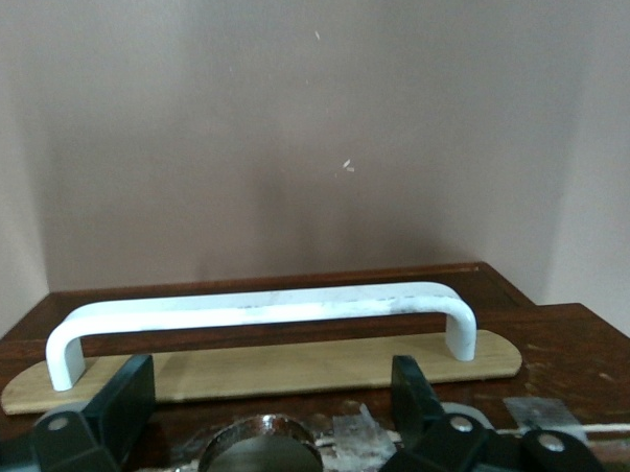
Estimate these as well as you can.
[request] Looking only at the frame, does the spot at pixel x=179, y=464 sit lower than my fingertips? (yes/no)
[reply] yes
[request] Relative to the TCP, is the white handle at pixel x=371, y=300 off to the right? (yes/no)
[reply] yes
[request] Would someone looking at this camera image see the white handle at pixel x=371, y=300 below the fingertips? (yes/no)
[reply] no
